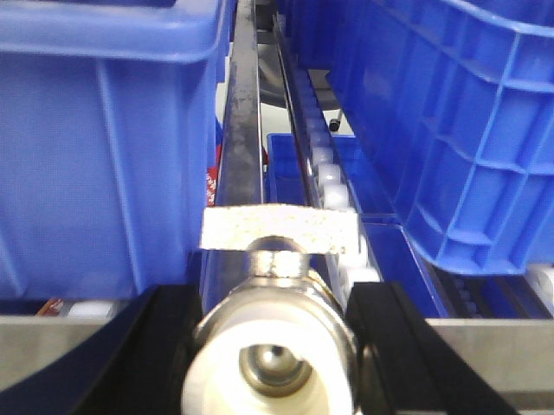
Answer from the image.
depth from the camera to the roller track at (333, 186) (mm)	399
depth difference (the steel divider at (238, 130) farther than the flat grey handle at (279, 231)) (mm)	307
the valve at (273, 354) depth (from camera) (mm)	96
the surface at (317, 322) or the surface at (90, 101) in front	surface at (317, 322)
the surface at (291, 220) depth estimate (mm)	113
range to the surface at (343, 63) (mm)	575
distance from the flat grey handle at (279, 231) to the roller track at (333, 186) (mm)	295
